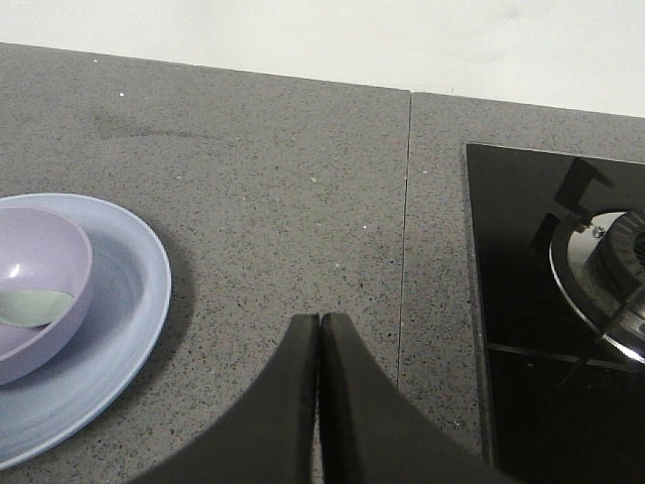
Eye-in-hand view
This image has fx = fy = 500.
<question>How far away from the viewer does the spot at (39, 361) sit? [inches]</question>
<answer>11.9 in</answer>
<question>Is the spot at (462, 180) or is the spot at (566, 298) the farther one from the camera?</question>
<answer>the spot at (462, 180)</answer>
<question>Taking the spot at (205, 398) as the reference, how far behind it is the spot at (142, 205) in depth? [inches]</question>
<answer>5.1 in</answer>
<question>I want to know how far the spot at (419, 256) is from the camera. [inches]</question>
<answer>16.8 in</answer>
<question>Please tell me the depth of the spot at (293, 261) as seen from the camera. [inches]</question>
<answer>16.3 in</answer>
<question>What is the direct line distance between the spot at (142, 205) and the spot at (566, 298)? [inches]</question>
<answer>14.5 in</answer>
